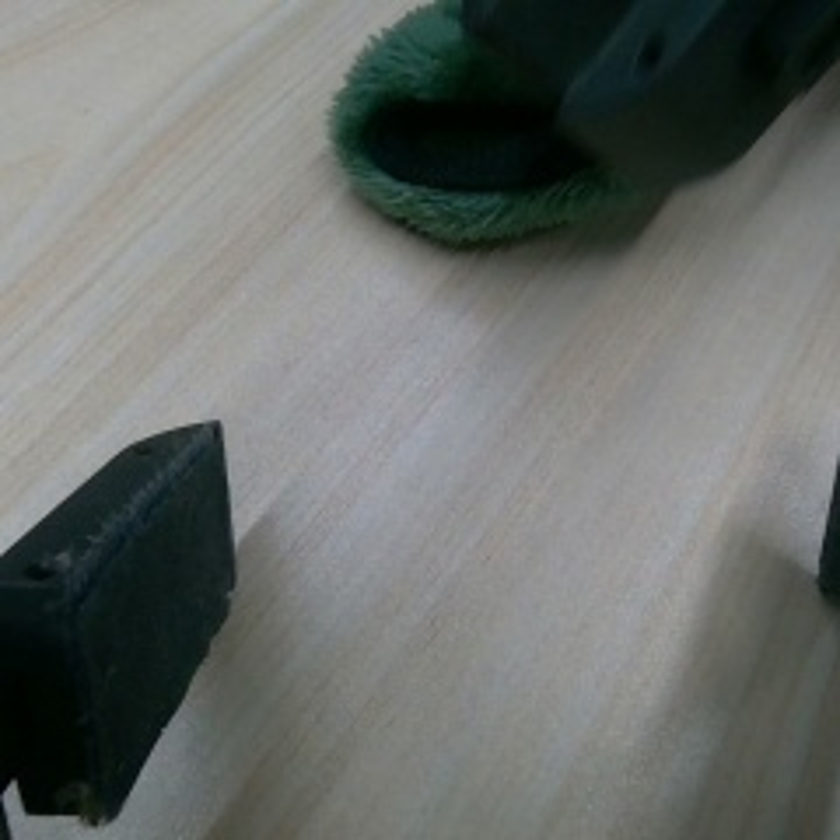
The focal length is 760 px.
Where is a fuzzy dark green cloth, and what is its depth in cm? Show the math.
Location: (453, 155)
Endpoints: (367, 49), (530, 232)
Span in the image = sqrt((530 - 367)^2 + (232 - 49)^2) = 245 px
True span: about 4.0 cm
Distance from the camera = focal length * true span / span in the image = 760 * 4.0 / 245 = 12.4 cm
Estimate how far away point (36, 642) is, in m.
0.055
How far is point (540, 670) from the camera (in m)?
0.098
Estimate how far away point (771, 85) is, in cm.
8.8
